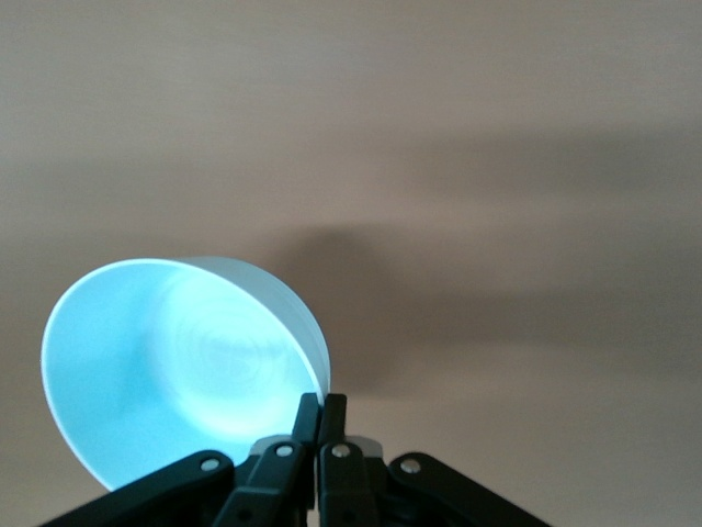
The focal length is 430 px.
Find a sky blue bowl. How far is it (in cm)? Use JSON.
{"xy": [173, 359], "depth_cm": 19.4}
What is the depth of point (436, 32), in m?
0.21
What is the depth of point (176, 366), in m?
0.19
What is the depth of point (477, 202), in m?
0.23
